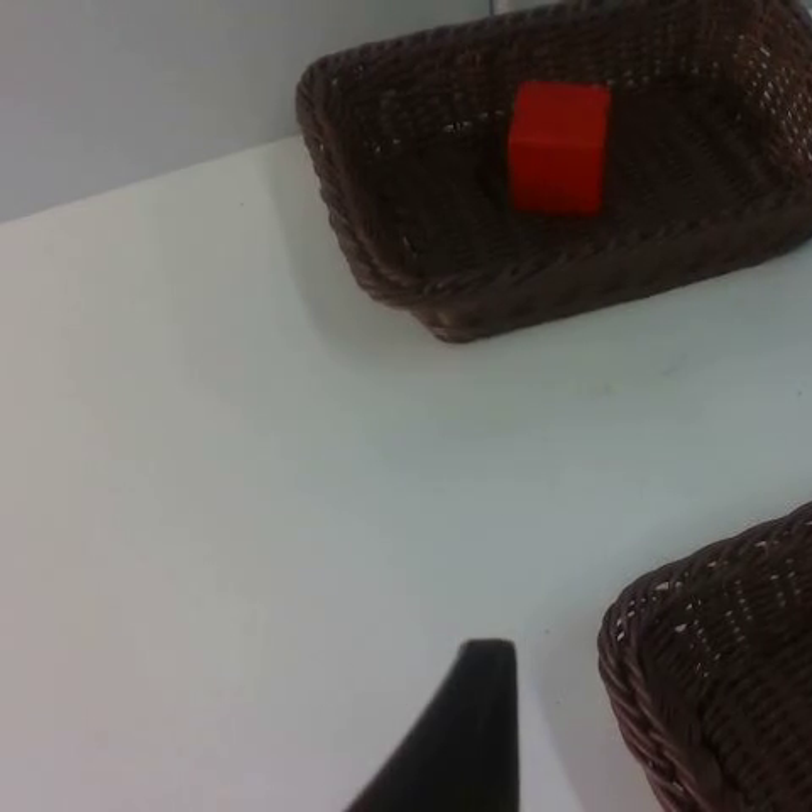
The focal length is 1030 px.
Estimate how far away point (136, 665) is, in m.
0.455
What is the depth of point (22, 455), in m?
0.515
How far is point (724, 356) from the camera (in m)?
0.549
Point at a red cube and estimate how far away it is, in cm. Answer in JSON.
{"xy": [562, 119], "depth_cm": 54.8}
